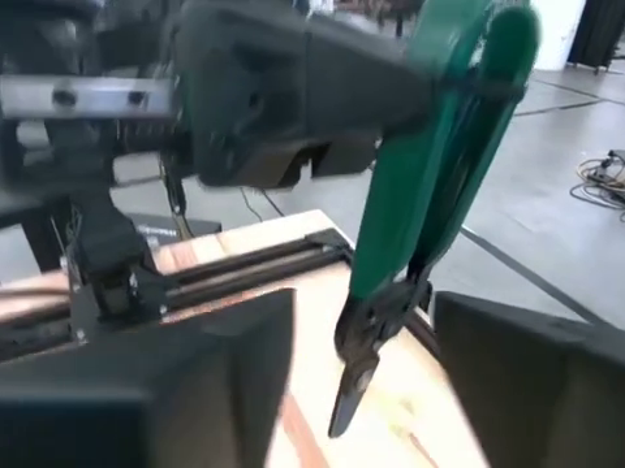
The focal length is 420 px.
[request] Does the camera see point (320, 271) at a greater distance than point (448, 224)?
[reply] Yes
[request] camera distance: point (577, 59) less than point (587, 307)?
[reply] No
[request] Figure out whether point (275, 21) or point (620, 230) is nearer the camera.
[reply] Of point (620, 230) and point (275, 21), nearest the camera position is point (275, 21).
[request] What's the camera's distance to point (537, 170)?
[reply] The z-distance from the camera to point (537, 170) is 323 centimetres.
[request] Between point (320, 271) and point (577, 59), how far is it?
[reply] The segment joining point (577, 59) and point (320, 271) has a length of 624 centimetres.
